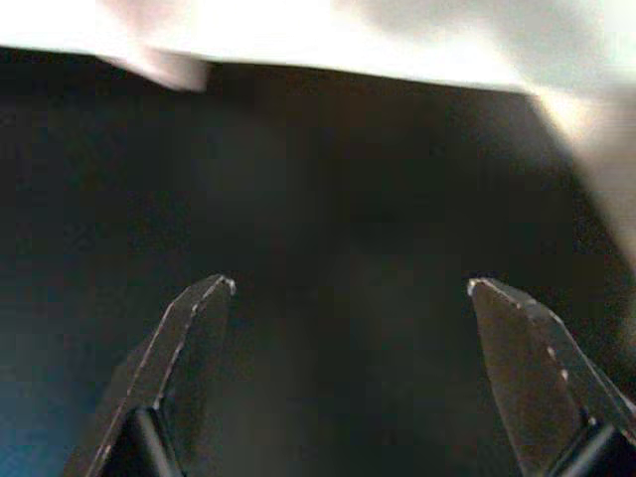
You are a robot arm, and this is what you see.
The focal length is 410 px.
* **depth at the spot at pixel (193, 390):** 7.6cm
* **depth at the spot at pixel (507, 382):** 8.7cm
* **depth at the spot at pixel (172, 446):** 6.9cm
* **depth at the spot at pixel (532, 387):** 7.7cm
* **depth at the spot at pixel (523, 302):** 8.8cm
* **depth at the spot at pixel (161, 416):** 6.5cm
